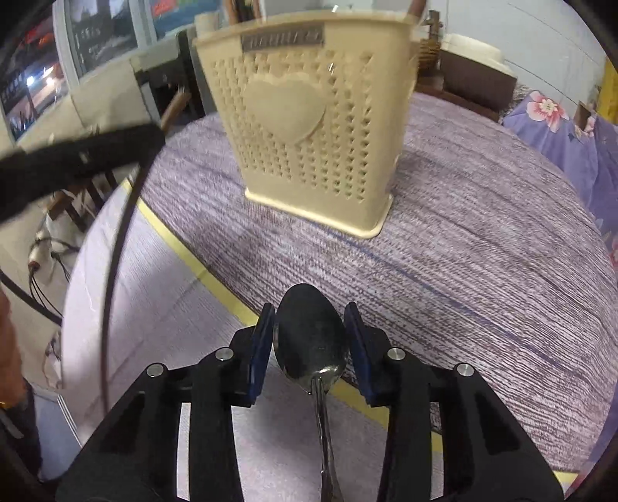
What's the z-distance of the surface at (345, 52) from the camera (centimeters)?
8.0 centimeters
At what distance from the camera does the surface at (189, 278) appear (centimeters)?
17.3 centimeters
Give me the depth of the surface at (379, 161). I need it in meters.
0.126 meters
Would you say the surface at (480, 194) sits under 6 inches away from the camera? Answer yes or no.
No
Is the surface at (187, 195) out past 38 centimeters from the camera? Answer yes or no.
No
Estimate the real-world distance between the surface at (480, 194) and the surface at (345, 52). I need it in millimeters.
213 millimeters
